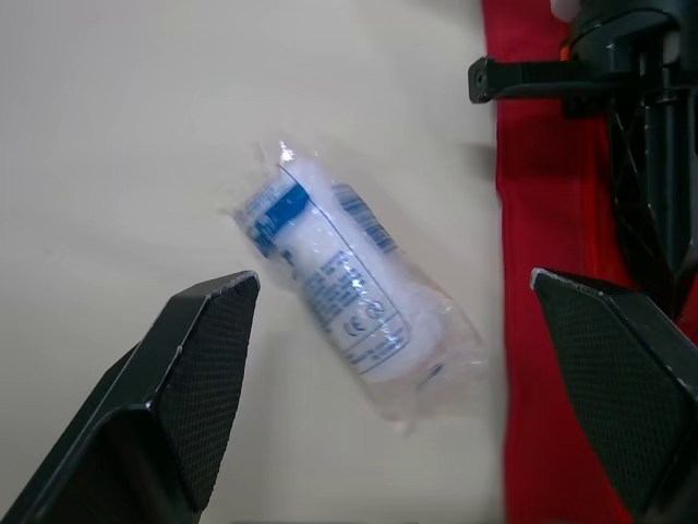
How much distance separates the camera from point (289,293)?
A. 273 millimeters
B. 134 millimeters
C. 65 millimeters
B. 134 millimeters
I'd like the distance from the camera to the roll at (360,312).
A. 273 millimeters
B. 128 millimeters
C. 584 millimeters
D. 60 millimeters
B. 128 millimeters
What is the depth value of point (609,218)?
A. 156 millimeters
B. 92 millimeters
A. 156 millimeters
Give the depth of point (473,474) relative to the camera.
A. 175 millimeters
B. 124 millimeters
B. 124 millimeters
